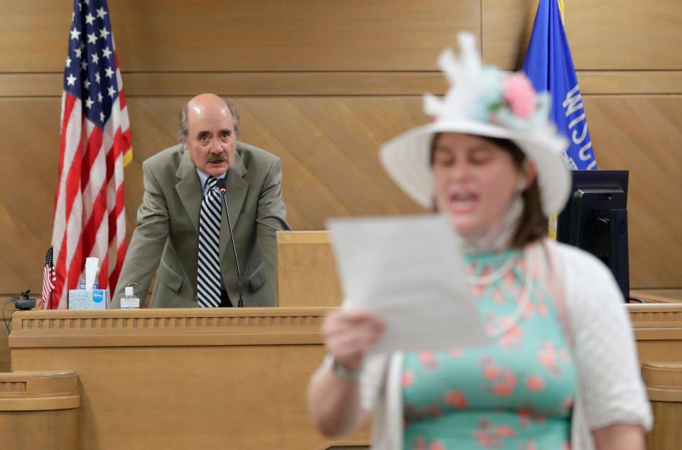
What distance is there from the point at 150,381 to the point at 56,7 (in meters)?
5.09

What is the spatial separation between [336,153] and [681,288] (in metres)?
2.32

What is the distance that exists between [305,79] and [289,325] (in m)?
4.78

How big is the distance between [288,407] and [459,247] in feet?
11.8

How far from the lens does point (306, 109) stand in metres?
11.0

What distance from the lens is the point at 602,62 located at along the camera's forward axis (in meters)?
11.2

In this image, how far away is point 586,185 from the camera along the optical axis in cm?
716

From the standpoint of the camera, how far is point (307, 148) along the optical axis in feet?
36.1

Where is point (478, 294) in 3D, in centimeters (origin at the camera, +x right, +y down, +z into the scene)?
(20, 10, 259)

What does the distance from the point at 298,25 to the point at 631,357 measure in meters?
8.49

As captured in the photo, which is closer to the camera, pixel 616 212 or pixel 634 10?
pixel 616 212

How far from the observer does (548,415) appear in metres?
2.53

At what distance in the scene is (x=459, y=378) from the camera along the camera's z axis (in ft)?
8.19

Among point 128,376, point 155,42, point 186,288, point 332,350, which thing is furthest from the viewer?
point 155,42

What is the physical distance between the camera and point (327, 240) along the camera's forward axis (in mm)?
6629

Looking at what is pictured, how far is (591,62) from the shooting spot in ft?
36.6

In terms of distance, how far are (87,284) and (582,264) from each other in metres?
4.65

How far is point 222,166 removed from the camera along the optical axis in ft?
25.6

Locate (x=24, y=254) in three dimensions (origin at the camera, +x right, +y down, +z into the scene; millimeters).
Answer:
(-1881, 177, 10764)

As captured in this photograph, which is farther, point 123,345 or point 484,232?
point 123,345

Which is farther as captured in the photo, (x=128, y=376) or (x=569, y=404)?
(x=128, y=376)

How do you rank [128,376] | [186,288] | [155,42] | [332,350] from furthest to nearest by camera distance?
[155,42] > [186,288] > [128,376] > [332,350]

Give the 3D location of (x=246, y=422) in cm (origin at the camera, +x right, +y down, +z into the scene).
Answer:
(-32, 67, 614)
